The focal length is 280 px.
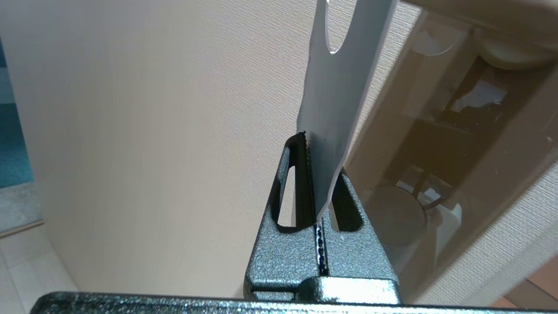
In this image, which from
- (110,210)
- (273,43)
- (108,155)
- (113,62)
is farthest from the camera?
(110,210)

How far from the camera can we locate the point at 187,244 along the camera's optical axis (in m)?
0.334

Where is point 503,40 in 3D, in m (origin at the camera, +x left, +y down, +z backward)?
(-0.085, -0.044, -0.106)

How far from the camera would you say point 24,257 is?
35.04 inches

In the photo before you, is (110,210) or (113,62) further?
(110,210)

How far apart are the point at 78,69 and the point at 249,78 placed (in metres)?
0.347

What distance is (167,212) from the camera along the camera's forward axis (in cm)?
34.6

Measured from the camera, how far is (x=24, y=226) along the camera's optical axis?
0.962m

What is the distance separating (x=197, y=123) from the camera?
260mm

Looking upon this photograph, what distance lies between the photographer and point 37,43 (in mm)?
499

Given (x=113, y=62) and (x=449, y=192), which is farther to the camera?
(x=113, y=62)

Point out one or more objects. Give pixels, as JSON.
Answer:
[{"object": "sign", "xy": [344, 96]}, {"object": "door handle", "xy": [501, 11]}]

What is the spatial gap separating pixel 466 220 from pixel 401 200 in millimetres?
30

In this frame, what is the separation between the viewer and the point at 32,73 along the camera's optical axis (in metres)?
0.574

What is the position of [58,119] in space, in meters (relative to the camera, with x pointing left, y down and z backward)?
(0.428, -0.072, -0.533)

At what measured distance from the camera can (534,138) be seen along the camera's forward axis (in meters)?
0.109

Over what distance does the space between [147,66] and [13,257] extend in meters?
1.014

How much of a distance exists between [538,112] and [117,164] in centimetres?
45.2
